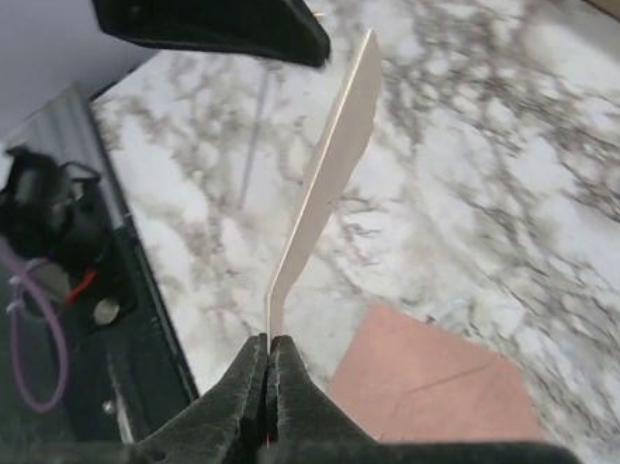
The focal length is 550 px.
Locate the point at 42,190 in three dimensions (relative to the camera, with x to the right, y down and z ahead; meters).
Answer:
(-0.248, -0.038, 0.507)

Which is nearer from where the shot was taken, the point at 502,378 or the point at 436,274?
the point at 502,378

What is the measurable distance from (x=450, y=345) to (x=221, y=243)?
25.2cm

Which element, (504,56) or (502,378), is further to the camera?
(504,56)

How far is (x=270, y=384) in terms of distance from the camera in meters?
0.10

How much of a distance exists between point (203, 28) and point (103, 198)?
1.602 ft

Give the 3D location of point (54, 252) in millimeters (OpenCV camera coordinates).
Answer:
(-257, 21, 545)

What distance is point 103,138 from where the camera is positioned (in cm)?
71.1

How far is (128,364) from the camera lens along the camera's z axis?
0.53m

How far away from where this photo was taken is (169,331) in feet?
1.75

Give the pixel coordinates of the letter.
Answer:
[332,159]

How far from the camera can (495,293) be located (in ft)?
1.45

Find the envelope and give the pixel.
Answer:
[439, 385]

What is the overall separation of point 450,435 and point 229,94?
1.479ft

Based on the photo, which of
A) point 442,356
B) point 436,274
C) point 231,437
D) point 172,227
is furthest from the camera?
point 172,227

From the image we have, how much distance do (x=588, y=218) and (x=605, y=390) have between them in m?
0.14

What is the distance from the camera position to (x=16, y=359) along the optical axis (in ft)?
1.92

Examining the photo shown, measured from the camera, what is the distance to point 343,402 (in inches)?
17.38

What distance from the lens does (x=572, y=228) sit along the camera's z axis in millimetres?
444
